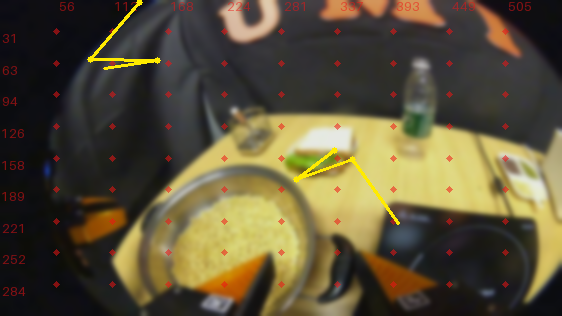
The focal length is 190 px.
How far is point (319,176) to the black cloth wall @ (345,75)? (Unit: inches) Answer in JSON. {"value_in": 15.4}
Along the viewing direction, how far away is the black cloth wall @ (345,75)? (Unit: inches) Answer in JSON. {"value_in": 19.4}
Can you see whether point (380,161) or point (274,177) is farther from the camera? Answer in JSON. {"value": "point (380,161)"}
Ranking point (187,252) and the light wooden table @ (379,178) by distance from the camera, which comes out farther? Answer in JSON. {"value": "light wooden table @ (379,178)"}
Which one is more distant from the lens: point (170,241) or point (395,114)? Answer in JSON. {"value": "point (395,114)"}
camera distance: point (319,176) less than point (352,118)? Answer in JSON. {"value": true}
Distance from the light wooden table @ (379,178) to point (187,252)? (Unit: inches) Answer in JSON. {"value_in": 13.5}
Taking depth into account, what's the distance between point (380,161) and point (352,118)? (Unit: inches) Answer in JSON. {"value_in": 9.0}
